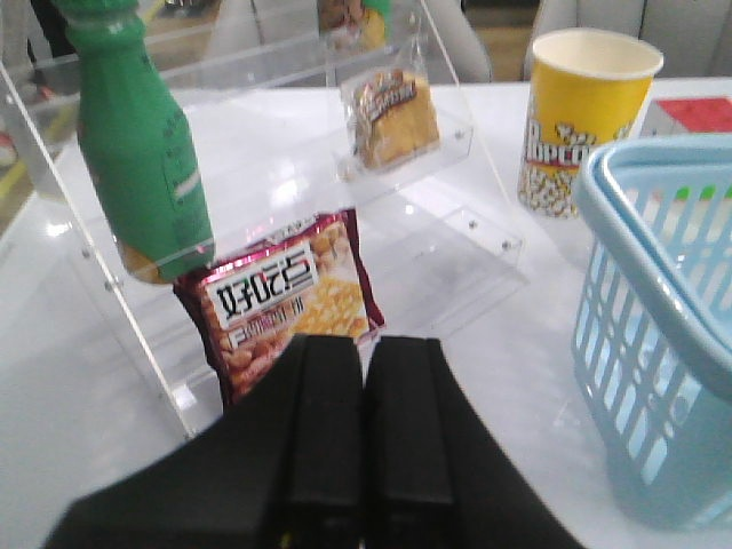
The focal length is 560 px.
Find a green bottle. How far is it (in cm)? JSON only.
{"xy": [135, 142], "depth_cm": 32.5}
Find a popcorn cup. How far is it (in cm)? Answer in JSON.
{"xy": [593, 74], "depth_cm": 49.8}
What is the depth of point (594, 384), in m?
0.423
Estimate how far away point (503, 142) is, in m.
0.752
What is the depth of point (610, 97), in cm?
51.1
